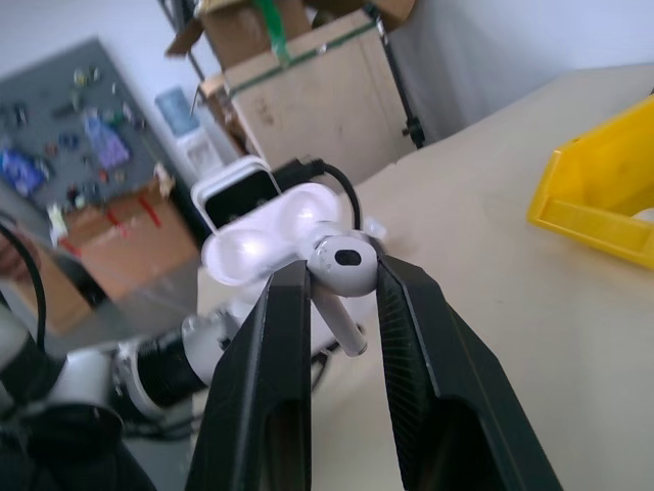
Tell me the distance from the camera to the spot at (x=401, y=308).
3.0 inches
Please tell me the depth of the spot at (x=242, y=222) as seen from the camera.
5.4 inches
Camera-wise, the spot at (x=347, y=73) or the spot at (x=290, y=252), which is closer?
the spot at (x=290, y=252)
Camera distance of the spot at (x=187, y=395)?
12.6 inches
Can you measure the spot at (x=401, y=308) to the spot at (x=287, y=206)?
3.0 inches
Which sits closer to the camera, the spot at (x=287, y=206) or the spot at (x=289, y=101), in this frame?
the spot at (x=287, y=206)
